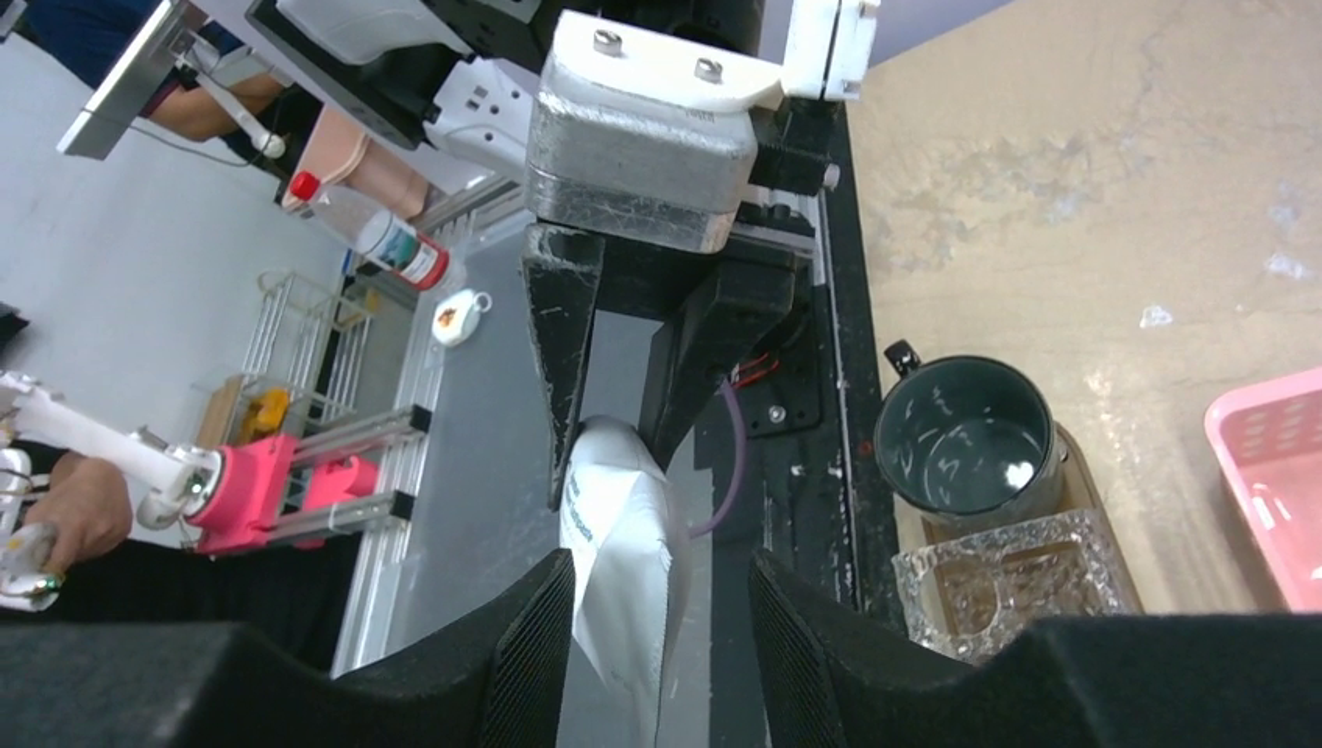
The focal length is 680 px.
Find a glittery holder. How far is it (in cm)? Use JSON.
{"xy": [1031, 569], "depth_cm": 31.7}
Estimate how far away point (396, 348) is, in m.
2.604
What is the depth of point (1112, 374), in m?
0.430
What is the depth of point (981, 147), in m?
0.553
